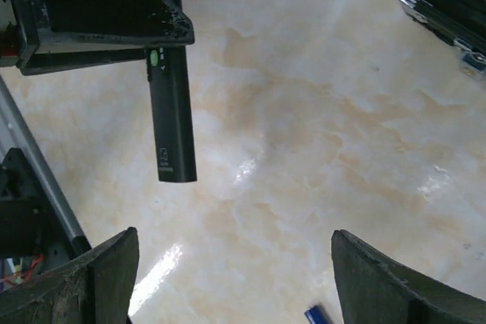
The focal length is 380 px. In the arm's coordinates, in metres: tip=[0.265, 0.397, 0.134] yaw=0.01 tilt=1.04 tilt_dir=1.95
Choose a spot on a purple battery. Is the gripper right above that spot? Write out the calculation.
Purple battery: at (314, 315)
Going straight down, the gripper lands at: (332, 227)
Gap right in the image ~ -0.011 m
Gap up in the image ~ -0.059 m
Image right, in the arm's axes = (cos(yaw), sin(yaw)) = (cos(0.01), sin(0.01)) = (1.000, 0.010)
Image up, in the arm's axes = (-sin(yaw), cos(yaw)) = (-0.010, 1.000)
Move = gap right * image right + gap up * image up = -0.011 * (1.000, 0.010) + (-0.059) * (-0.010, 1.000) = (-0.010, -0.059) m
Target = tip + move = (0.265, 0.397) + (-0.010, -0.059) = (0.255, 0.338) m
Distance to move = sqrt((-0.010)**2 + (-0.059)**2) = 0.060 m
Lined up (within 0.02 m)? 0.060 >= 0.02, so no
